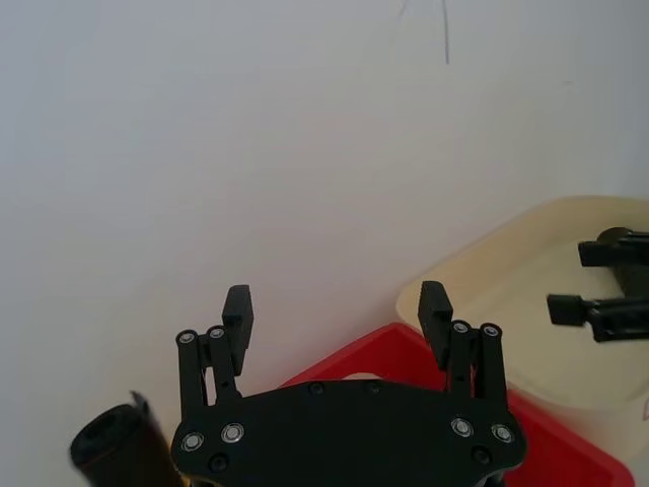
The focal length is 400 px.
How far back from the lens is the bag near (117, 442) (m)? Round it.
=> The bag near (117, 442) is at a depth of 0.25m.
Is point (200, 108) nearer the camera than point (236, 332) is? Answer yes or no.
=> no
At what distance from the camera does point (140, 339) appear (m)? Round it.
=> The picture puts point (140, 339) at a depth of 0.35m.
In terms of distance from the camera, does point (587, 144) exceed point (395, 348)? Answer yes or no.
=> yes
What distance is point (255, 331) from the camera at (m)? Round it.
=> The estimated depth of point (255, 331) from the camera is 0.40m.
